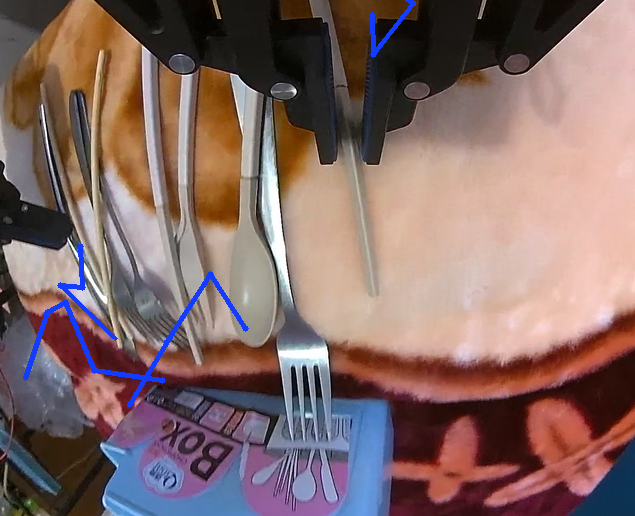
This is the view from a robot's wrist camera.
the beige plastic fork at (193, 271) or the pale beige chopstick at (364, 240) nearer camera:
the pale beige chopstick
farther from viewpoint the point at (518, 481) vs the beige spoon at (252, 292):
the point at (518, 481)
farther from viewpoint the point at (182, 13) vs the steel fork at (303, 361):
the steel fork at (303, 361)
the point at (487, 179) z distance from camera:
11cm
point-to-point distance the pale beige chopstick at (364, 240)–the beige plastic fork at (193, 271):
8cm
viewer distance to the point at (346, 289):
14cm
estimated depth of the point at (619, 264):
11cm
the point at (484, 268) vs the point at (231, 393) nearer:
the point at (484, 268)
